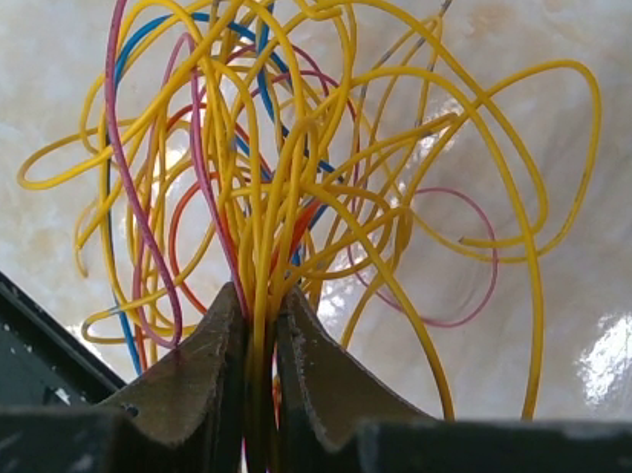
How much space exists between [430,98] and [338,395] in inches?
6.17

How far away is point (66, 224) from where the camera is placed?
27.1 cm

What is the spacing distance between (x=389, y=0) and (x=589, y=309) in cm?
12.9

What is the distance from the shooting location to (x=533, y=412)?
21.9 centimetres

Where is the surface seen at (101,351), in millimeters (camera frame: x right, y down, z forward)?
(-99, 53, 274)

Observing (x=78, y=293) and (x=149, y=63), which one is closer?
(x=149, y=63)

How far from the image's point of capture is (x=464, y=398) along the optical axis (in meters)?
0.226

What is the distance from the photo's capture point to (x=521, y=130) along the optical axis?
209 millimetres

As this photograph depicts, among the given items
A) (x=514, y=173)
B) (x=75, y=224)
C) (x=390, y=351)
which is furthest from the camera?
(x=75, y=224)

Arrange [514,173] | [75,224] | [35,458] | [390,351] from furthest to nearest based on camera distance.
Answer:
[75,224] > [390,351] > [514,173] > [35,458]

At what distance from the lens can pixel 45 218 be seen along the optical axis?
0.902ft

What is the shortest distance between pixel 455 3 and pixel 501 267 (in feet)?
0.308

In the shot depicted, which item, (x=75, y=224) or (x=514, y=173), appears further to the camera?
(x=75, y=224)

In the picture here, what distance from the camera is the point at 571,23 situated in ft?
0.655

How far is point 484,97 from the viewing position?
21.0cm

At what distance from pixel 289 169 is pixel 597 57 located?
0.130m

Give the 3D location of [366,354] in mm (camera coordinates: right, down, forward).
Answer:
(19, 45, 236)

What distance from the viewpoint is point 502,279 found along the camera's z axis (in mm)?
217

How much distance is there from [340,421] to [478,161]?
0.160m

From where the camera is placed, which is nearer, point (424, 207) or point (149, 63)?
point (424, 207)

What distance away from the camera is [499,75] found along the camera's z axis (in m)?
0.208

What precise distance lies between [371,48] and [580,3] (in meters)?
0.071

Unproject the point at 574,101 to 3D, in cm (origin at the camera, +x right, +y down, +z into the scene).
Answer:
(8.6, -4.5, 20.2)
